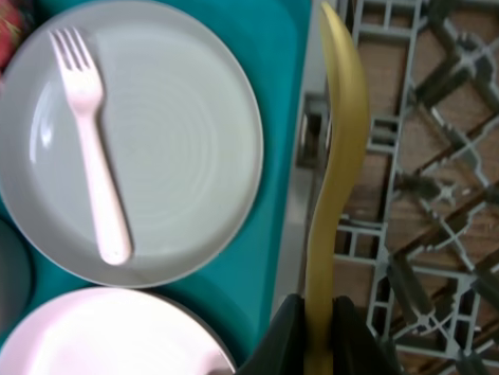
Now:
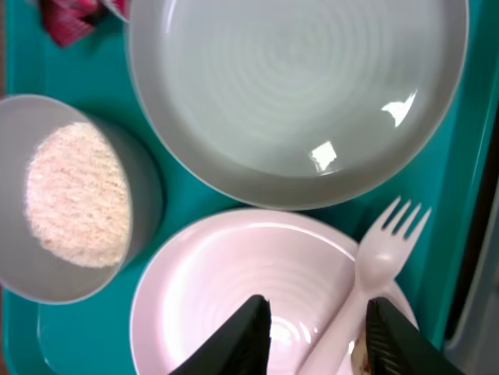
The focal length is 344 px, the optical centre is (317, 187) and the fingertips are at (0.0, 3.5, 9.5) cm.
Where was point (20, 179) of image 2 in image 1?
out of view
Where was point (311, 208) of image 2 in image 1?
[158, 284]
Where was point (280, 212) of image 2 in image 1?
[126, 290]
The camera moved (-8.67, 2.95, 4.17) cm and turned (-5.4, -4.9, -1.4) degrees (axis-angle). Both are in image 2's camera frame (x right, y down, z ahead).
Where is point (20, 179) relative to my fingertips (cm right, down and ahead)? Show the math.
In image 1: out of view, so can't triangulate
Estimated depth ≈ 23.0 cm
Right of the camera ≈ -20.1 cm
Down from the camera ≈ -0.6 cm
From the fingertips = (right, down, depth) - fingertips = (-20.1, -0.6, 23.0) - (0.0, 3.5, 9.5) = (-20.1, -4.1, 13.5) cm
Is that point where the fingertips would close? no
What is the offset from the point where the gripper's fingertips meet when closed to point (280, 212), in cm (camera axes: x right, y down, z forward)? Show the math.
In image 1: (126, 290)
Lens distortion: small
With the camera's turn undone = (126, 290) rotated by (5.4, 4.9, 1.4) degrees = (165, 248)
Shift in x = 165 - 280 = -115 px
Pixels from centre = 165 - 317 = -152 px
Depth = (focal length * move right - pixels from centre * move ahead) / shift = (344 * (-8.67) - (-152) * 4.17) / (-115) = (-2982.48 - (-633.84)) / (-115) = -2348.64 / (-115) = 20.4 cm
Right of the camera = (x - centre x) * depth / focal length = (280 - 317) * 20.4 / 344 = -2.2 cm
Down from the camera = (y - centre y) * depth / focal length = (212 - 187) * 20.4 / 344 = 1.5 cm
From the fingertips = (right, down, depth) - fingertips = (-2.2, 1.5, 20.4) - (0.0, 3.5, 9.5) = (-2.2, -2.0, 10.9) cm
Is that point where the fingertips would close? no
